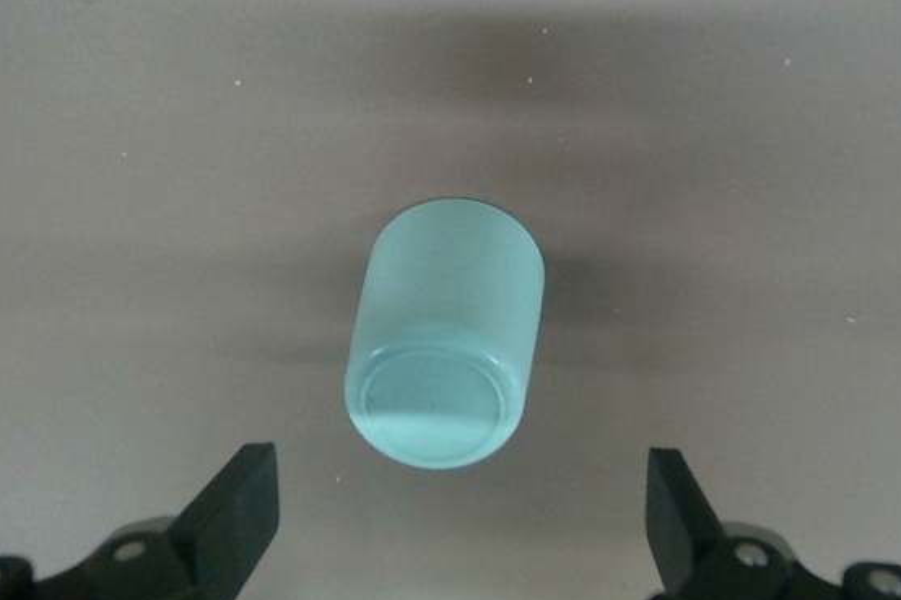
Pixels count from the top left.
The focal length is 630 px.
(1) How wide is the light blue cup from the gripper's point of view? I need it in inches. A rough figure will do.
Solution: 2 in.
